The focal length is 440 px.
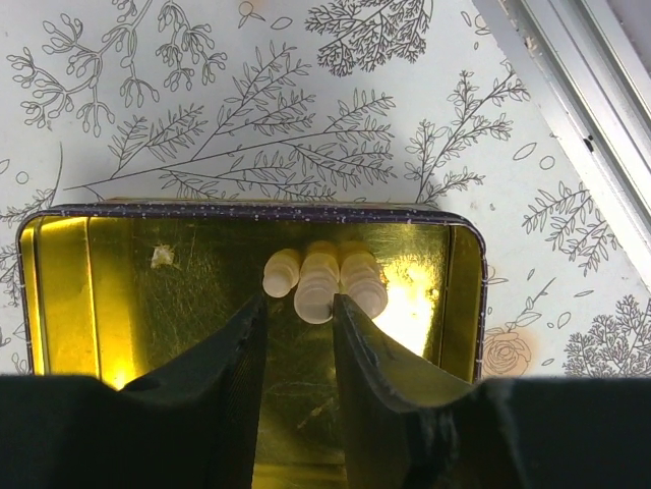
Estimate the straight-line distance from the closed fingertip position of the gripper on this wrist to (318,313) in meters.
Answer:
0.008

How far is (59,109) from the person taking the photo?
0.197 meters

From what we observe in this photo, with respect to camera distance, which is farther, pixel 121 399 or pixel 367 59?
pixel 367 59

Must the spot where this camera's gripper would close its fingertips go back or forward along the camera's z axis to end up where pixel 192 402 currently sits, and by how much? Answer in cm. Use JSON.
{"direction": "back", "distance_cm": 9.6}

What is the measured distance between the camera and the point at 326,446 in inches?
8.64

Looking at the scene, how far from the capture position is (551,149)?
0.651 feet

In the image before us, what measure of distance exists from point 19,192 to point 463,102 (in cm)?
21.1

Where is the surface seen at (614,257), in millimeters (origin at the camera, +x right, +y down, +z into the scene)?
(132, 6, 206)

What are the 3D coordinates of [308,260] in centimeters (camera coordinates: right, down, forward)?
(-0.7, 0.7, 18.2)

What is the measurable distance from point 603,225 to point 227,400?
198 millimetres

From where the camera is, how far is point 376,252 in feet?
0.658

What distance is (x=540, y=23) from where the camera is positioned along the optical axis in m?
0.206

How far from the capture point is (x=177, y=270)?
204 millimetres

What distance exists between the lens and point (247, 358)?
0.093 m

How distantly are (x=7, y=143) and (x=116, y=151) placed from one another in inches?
2.10

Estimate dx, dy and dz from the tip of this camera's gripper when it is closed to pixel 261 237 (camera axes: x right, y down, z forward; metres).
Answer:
(-0.021, -0.023, 0.052)

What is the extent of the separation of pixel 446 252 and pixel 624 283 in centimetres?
8.5

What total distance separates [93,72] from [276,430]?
190 mm

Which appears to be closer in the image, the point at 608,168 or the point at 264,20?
the point at 264,20

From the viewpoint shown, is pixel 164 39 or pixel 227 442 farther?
pixel 164 39

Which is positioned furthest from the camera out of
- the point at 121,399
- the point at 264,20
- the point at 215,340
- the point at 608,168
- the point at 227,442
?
the point at 608,168

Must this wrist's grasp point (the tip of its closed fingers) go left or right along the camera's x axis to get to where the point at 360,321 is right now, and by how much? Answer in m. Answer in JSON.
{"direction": "right", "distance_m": 0.017}

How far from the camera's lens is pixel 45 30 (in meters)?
0.191

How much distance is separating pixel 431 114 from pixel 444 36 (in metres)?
0.033

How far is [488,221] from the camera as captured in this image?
204mm

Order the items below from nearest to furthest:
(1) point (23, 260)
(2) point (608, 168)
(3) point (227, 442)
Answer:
(3) point (227, 442) → (1) point (23, 260) → (2) point (608, 168)

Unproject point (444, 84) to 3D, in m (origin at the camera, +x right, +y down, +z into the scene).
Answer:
(0.051, -0.069, 0.193)
